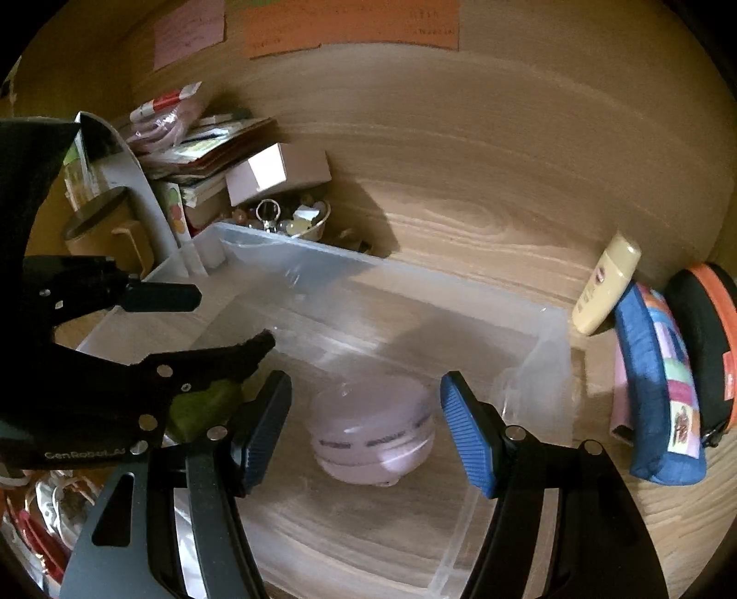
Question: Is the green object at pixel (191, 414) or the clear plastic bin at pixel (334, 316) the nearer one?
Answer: the green object

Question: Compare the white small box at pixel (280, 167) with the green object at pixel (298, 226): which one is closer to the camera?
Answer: the white small box

